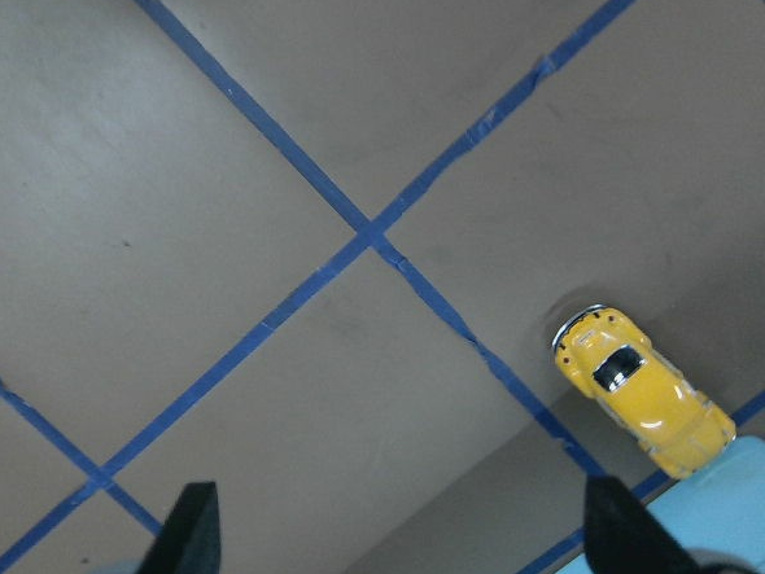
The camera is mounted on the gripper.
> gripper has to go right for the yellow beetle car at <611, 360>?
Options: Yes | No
Yes
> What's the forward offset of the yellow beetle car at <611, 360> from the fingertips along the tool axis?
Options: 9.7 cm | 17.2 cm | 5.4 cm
17.2 cm
